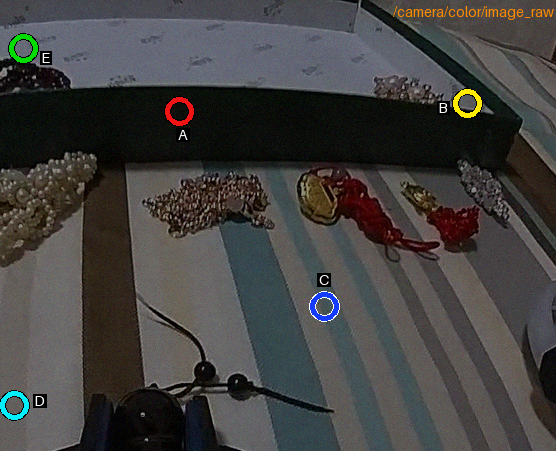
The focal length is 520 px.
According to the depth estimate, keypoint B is 0.304 metres from the camera.
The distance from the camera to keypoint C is 0.170 metres.
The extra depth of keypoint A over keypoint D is 0.085 metres.
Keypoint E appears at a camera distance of 0.293 metres.
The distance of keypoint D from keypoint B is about 0.294 metres.
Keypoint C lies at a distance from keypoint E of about 0.259 metres.
